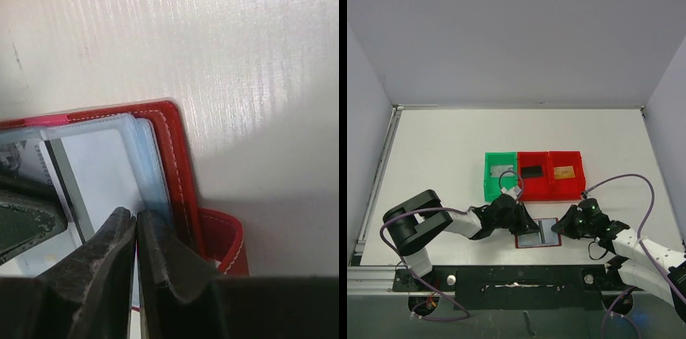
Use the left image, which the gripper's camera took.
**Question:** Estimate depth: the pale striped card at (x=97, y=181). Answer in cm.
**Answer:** About 16.4 cm

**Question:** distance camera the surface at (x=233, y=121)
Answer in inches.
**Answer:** About 4.6 in

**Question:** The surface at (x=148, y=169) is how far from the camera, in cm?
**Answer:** About 14.3 cm

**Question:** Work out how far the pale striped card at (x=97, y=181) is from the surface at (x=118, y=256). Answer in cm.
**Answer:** About 7.7 cm

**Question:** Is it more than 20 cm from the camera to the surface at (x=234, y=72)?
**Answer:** No

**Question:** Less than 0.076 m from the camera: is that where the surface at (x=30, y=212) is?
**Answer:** No

